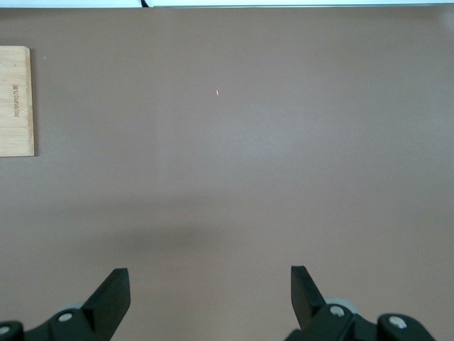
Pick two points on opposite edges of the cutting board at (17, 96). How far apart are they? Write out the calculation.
Actual size ≈ 23.6 cm
Edge pixels: (17, 46), (17, 155)
Size in the image = 155 - 46 = 109 px
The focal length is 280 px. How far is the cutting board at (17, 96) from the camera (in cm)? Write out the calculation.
Distance from the camera = focal length * actual size / size in the image = 280 * 23.6 / 109 = 60.6 cm
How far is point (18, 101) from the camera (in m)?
0.588
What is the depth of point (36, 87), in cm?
61.0
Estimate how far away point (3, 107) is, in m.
0.585
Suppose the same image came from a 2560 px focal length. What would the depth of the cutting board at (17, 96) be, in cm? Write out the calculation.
Distance from the camera = focal length * actual size / size in the image = 2560 * 23.6 / 109 = 554.3 cm
